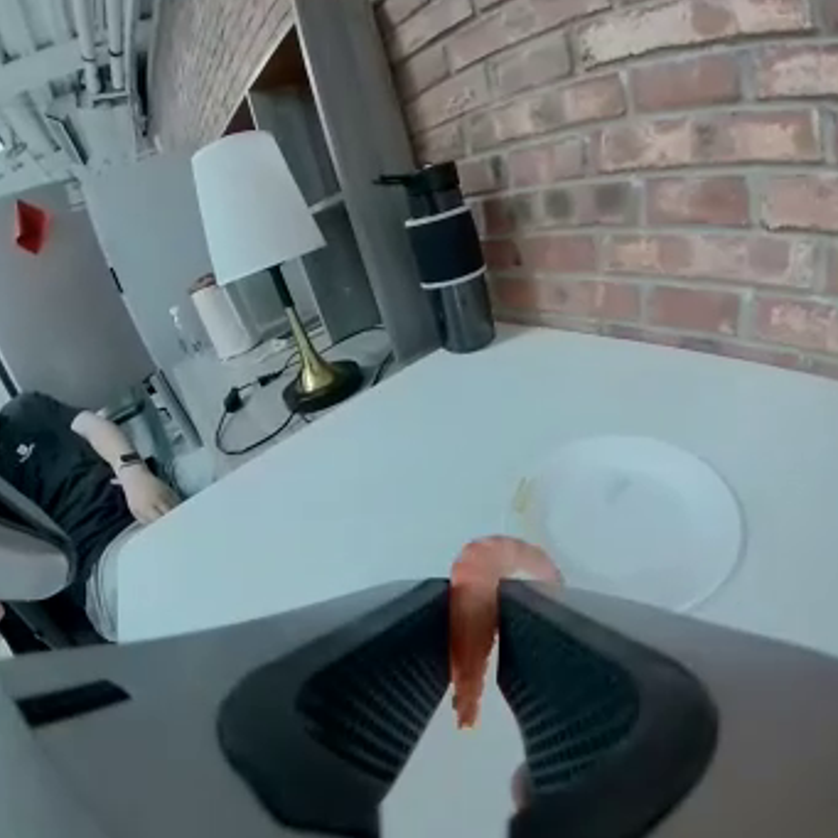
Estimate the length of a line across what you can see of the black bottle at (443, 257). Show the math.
Real span: about 8.1 cm
Edges: (418, 268), (477, 245)
Span in pixels = sqrt((477 - 418)^2 + (268 - 245)^2) = 63 px
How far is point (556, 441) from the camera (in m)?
0.318
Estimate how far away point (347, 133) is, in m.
0.443
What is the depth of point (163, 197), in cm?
109.0
